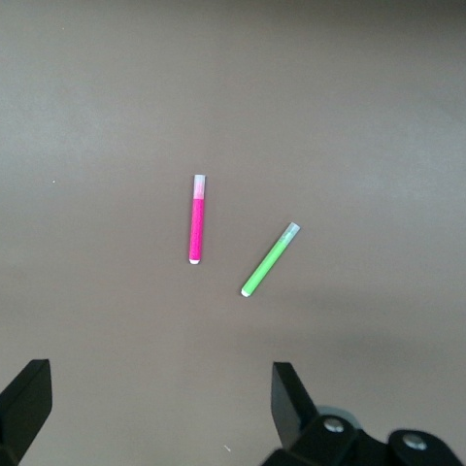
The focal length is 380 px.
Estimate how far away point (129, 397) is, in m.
0.603
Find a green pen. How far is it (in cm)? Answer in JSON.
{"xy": [290, 232], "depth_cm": 56.2}
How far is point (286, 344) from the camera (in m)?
0.589
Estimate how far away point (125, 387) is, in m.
0.601
